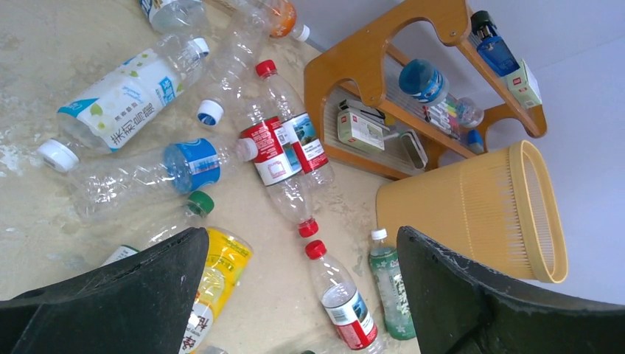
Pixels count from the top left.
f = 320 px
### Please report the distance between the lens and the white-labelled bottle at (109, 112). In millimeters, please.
About 313 millimeters.

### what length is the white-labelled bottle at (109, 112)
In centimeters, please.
It's about 23.7 centimeters long.

